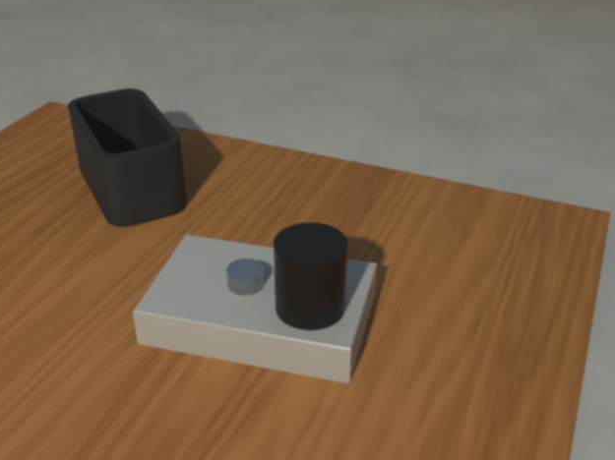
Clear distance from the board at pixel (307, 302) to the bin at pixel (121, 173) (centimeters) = 4.2 cm
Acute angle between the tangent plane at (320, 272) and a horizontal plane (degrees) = 90°
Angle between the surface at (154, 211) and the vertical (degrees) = 0°
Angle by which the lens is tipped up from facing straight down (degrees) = 56°
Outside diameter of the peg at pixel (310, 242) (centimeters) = 2.7 cm
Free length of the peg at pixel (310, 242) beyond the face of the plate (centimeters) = 3.0 cm
